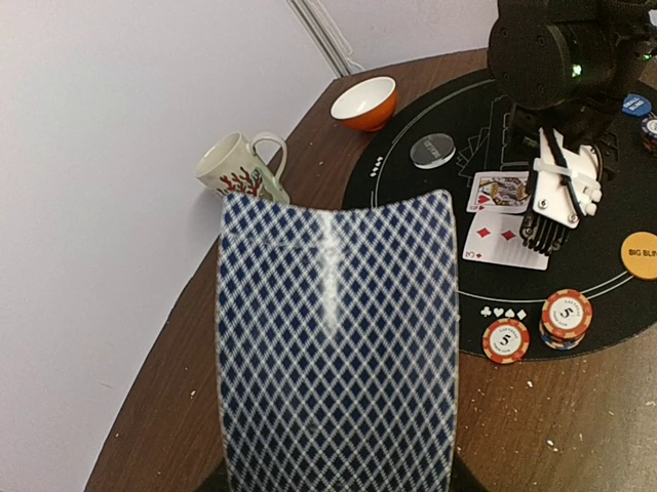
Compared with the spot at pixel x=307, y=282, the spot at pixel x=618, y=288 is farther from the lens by 0.15 metres.
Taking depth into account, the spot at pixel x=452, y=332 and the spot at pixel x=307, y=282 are 0.03 metres apart.
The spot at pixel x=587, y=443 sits 0.18 metres from the camera.
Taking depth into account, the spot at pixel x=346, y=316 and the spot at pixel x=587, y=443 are 0.24 metres apart.
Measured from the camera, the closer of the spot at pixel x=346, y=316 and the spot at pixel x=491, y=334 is the spot at pixel x=346, y=316.
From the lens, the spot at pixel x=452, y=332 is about 0.07 metres away.
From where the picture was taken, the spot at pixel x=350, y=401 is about 0.07 metres away.
